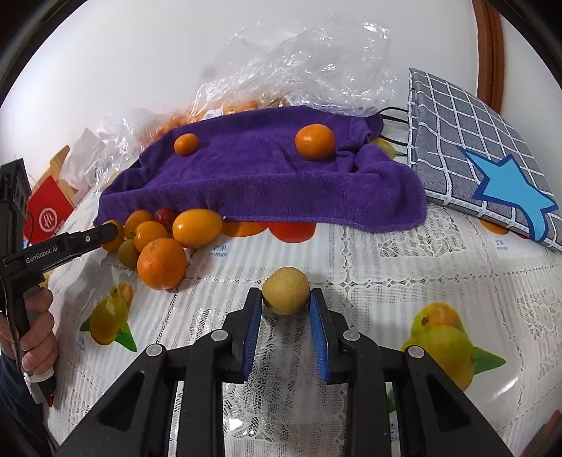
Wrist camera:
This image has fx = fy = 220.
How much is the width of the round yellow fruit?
2.6cm
